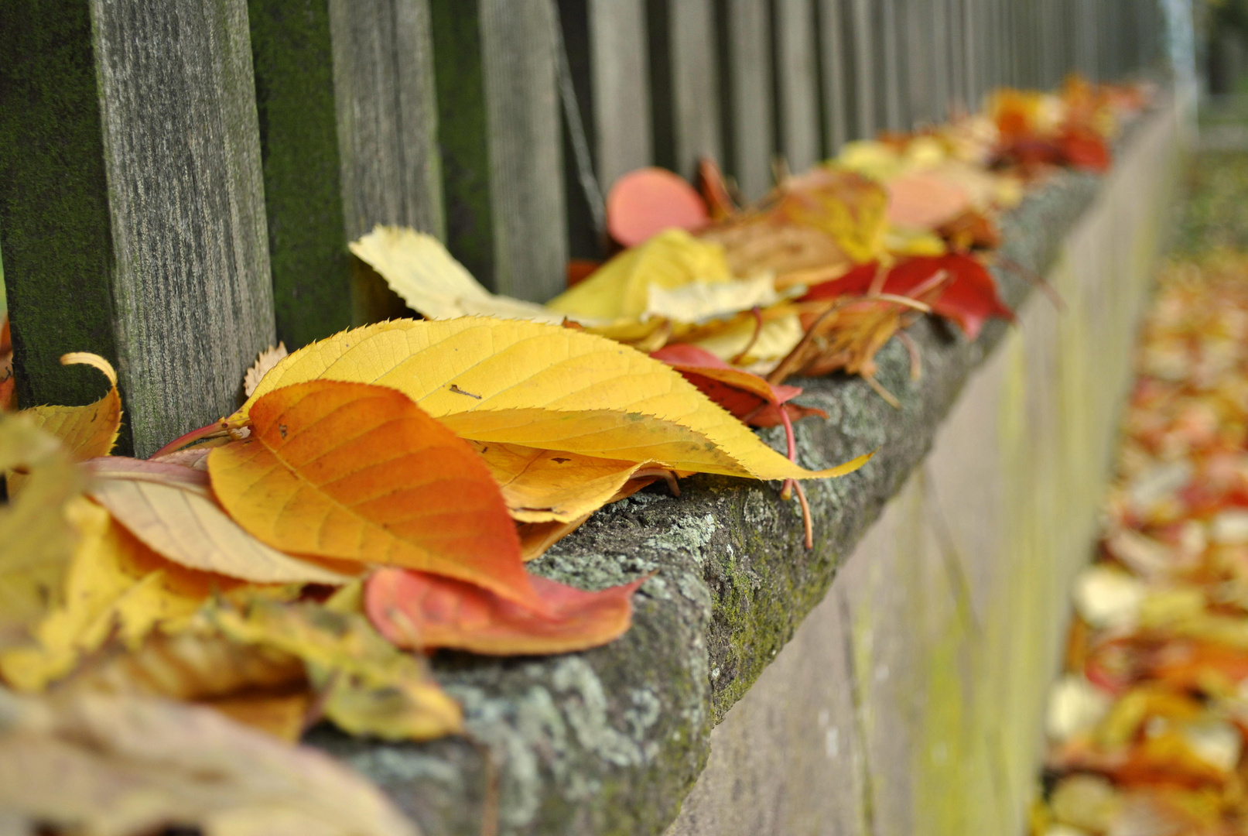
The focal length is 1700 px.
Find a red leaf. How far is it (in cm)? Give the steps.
Pixel: (492, 614)
Edges: (364, 609), (629, 621)
Size in pixels = sqrt((629 - 364)^2 + (621 - 609)^2) = 265 px
Actual size: about 4.0 cm
Depth = focal length * actual size / size in pixels = 1700 * 4.0 / 265 = 25.7 cm
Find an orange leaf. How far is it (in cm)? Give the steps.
Pixel: (368, 485)
Edges: (216, 448), (518, 543)
Size in pixels = sqrt((518 - 216)^2 + (543 - 448)^2) = 317 px
Actual size: about 5.1 cm
Depth = focal length * actual size / size in pixels = 1700 * 5.1 / 317 = 27.4 cm
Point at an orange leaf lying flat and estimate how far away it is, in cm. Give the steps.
Pixel: (543, 392)
Edges: (288, 357), (863, 462)
Size in pixels = sqrt((863 - 288)^2 + (462 - 357)^2) = 585 px
Actual size: about 10.6 cm
Depth = focal length * actual size / size in pixels = 1700 * 10.6 / 585 = 30.8 cm
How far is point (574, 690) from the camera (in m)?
0.25
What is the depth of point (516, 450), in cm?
31.8
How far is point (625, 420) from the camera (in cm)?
30.7
